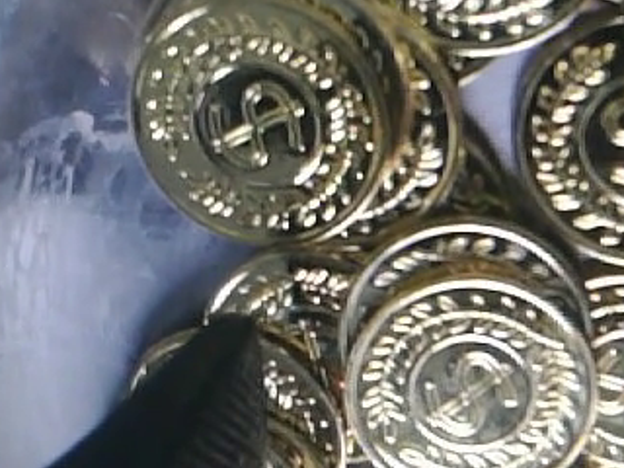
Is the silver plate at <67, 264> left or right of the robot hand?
left
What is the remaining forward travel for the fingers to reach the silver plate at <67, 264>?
2.3 centimetres
